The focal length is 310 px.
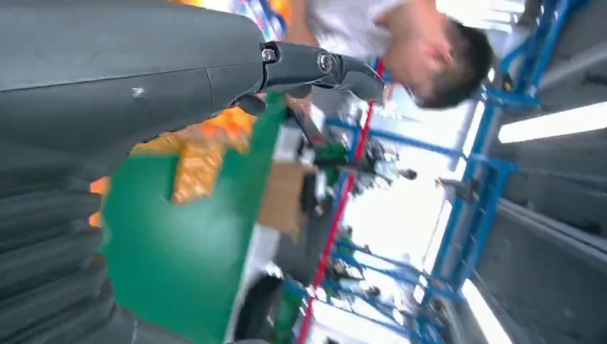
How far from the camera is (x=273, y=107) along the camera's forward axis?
91.4 cm

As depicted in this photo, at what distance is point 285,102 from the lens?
99.8 cm
